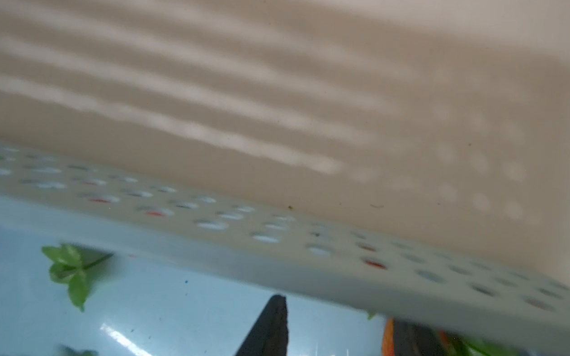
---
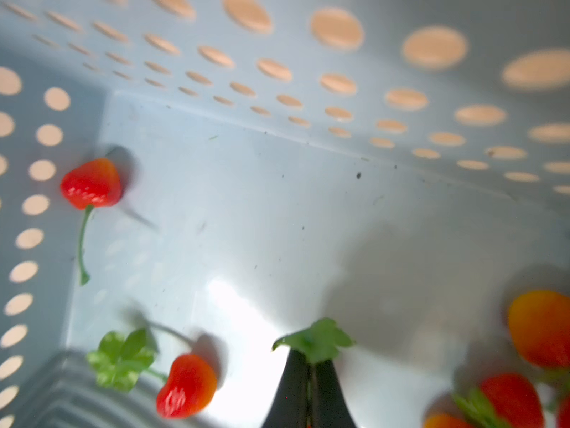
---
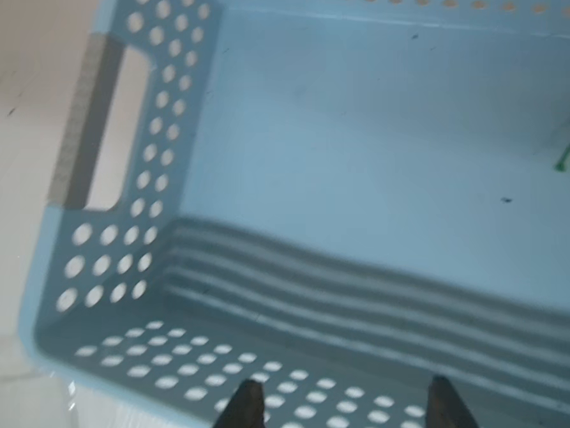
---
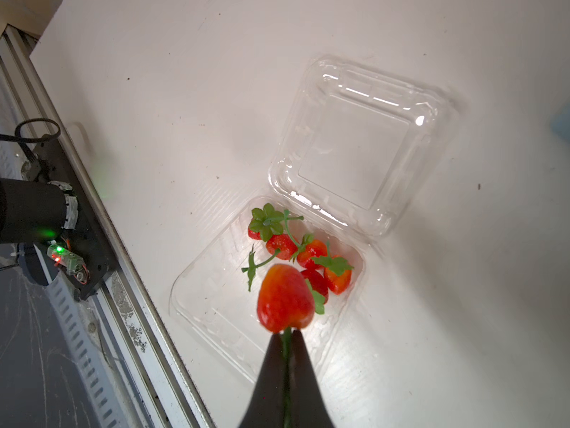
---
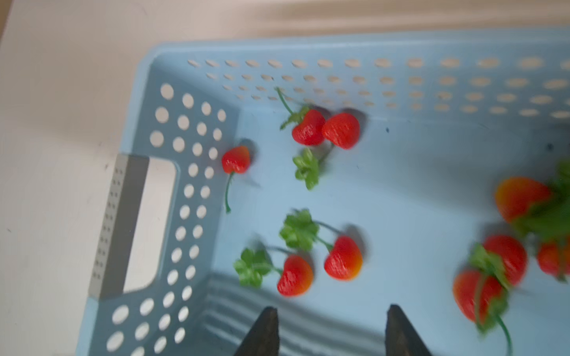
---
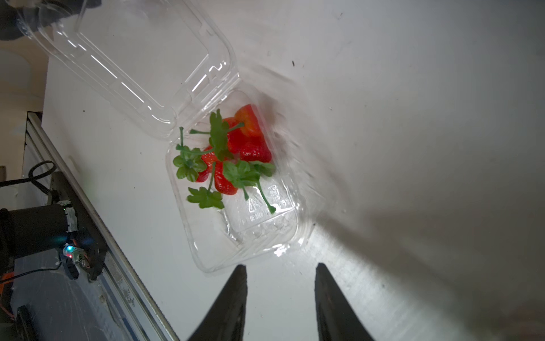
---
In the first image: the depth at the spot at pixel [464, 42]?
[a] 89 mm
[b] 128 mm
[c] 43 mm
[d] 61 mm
[b] 128 mm
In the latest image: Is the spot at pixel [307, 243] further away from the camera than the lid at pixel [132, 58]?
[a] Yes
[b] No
[b] No
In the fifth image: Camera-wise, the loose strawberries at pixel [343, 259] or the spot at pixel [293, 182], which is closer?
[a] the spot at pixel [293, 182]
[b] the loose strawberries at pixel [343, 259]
[b] the loose strawberries at pixel [343, 259]
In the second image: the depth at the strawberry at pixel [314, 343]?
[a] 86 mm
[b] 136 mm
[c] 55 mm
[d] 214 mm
[a] 86 mm
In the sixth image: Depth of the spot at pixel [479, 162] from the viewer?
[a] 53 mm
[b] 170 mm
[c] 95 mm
[c] 95 mm
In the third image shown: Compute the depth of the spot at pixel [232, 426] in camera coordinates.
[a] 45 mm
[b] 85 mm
[b] 85 mm
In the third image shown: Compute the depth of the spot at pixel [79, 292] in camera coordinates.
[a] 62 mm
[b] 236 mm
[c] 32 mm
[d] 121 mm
[b] 236 mm
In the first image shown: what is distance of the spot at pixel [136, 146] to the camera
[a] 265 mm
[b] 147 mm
[b] 147 mm
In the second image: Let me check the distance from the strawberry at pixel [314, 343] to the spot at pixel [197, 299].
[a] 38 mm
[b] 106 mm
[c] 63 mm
[c] 63 mm
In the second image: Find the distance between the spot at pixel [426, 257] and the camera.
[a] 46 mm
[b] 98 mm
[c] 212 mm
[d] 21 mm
[b] 98 mm
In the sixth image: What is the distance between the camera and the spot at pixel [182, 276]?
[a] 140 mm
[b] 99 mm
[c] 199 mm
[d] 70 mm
[c] 199 mm
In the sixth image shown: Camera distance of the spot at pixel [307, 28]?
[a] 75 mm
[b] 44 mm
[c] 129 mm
[c] 129 mm
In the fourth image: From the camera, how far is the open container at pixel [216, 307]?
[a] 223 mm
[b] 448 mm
[a] 223 mm
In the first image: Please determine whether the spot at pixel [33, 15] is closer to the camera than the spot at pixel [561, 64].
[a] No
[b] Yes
[a] No
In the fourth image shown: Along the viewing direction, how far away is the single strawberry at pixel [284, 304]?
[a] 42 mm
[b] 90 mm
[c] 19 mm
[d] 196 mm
[b] 90 mm
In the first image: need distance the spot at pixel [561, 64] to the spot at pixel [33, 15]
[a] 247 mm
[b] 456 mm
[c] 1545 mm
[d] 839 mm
[a] 247 mm
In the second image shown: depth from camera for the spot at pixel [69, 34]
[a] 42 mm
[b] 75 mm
[b] 75 mm
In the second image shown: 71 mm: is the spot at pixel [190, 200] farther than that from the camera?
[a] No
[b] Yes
[b] Yes
